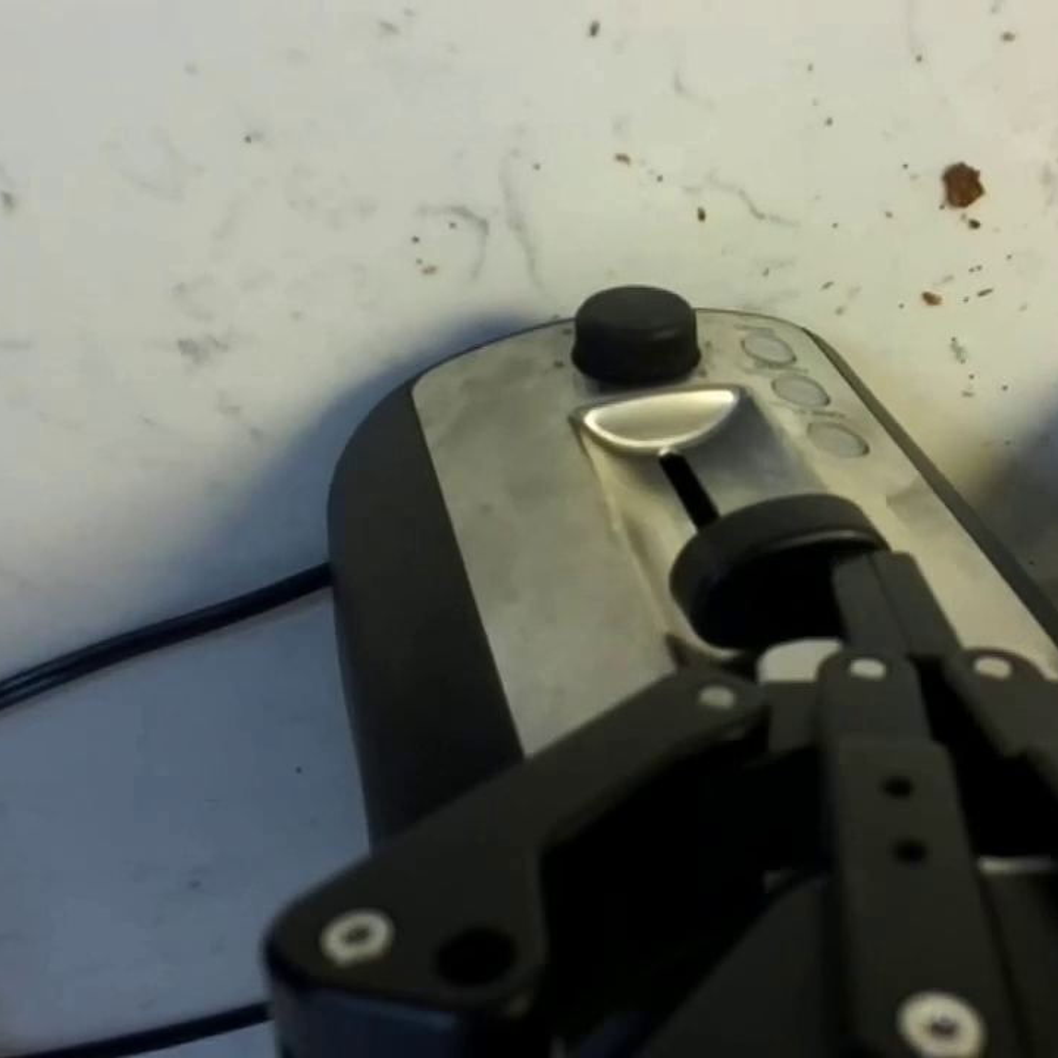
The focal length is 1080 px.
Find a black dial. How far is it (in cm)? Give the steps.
Pixel: (635, 335)
Endpoints: (573, 343), (696, 330)
Size in the image = √((696 − 573)² + (343 − 330)²) = 124 px
True size ≈ 2.7 cm
Depth = focal length × true size / size in the image = 1080 × 2.7 / 124 = 23.5 cm
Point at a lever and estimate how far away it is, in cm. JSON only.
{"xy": [772, 545], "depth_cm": 17.4}
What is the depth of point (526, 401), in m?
0.235
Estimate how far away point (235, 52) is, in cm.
22.1
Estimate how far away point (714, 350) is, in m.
0.251
